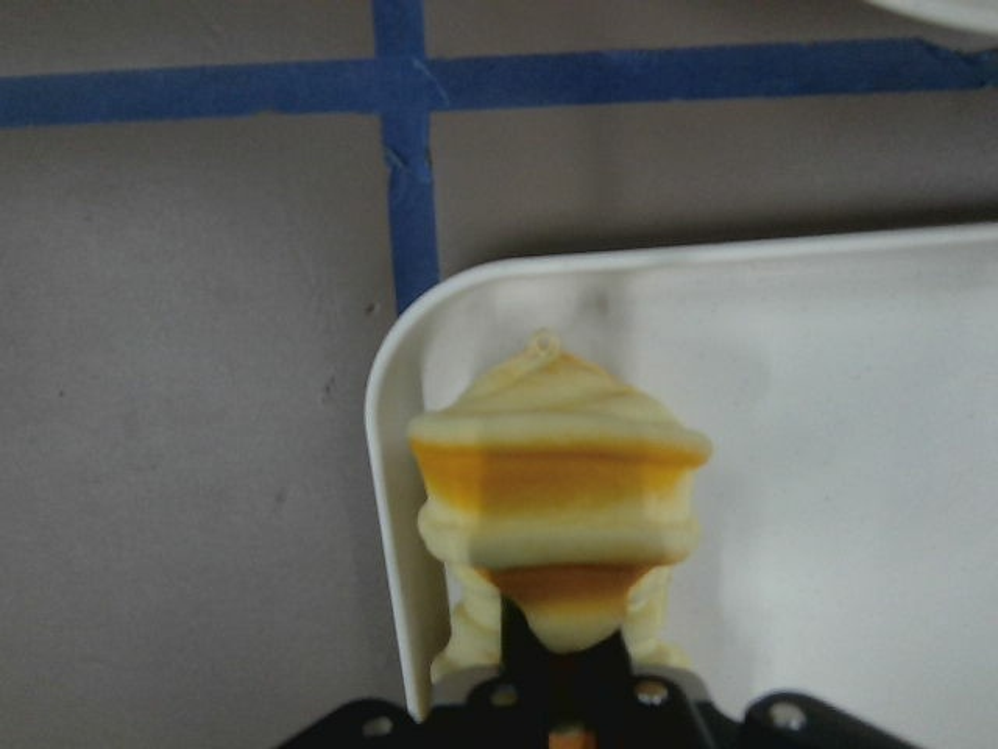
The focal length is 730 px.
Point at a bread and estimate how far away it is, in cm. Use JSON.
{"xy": [555, 467], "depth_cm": 12.8}
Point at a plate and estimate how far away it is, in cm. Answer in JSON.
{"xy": [833, 359], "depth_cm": 15.9}
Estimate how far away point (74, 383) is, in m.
0.169
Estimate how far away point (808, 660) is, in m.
0.183
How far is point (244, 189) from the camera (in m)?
0.154
